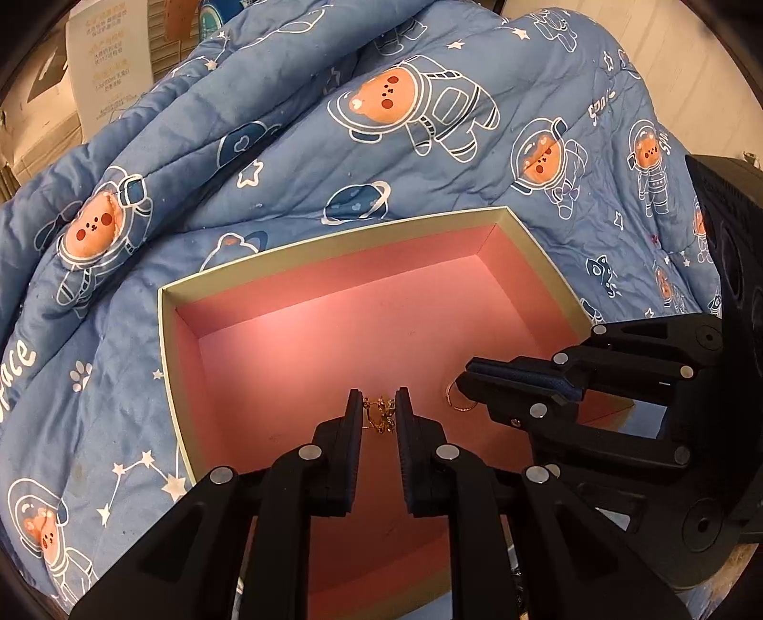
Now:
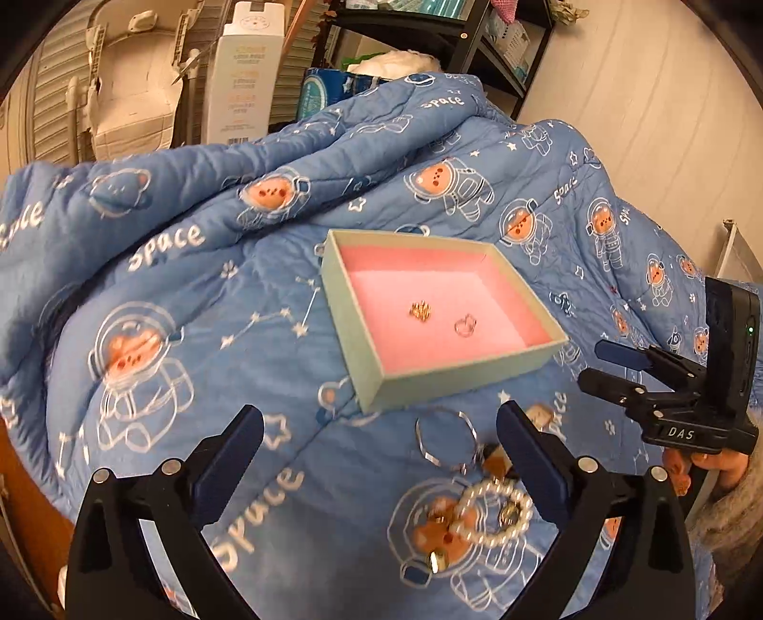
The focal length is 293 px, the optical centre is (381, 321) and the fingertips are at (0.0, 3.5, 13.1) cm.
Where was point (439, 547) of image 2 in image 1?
out of view
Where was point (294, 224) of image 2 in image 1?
[159, 245]
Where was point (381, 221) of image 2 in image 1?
[300, 190]
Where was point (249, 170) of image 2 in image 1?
[67, 200]
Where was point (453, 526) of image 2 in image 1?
out of view
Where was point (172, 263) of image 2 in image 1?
[22, 403]
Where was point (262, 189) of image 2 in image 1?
[80, 227]
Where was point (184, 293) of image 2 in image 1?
[43, 447]
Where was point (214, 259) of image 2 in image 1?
[58, 370]
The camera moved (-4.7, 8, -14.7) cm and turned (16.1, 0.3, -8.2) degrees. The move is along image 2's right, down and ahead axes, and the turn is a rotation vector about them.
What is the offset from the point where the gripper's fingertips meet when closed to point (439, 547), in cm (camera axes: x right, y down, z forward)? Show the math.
Match in image 1: out of view, so can't triangulate
Depth by eye ≈ 13.6 cm
Right of the camera ≈ 3.5 cm
Down from the camera ≈ 13.8 cm
Offset = (right, down, depth) - fingertips = (3.5, 13.8, 13.6) - (0.0, 3.5, 13.1) = (3.5, 10.3, 0.5) cm
If I closed now, would that point be between the fingertips? no
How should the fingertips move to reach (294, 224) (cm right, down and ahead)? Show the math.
Match in image 1: (159, 245)
Lens distortion: too large to triangulate
Depth by eye ≈ 30.9 cm
Right of the camera ≈ -9.8 cm
Down from the camera ≈ -10.9 cm
Offset = (right, down, depth) - fingertips = (-9.8, -10.9, 30.9) - (0.0, 3.5, 13.1) = (-9.8, -14.4, 17.8) cm
If I closed now, would that point be between the fingertips? no
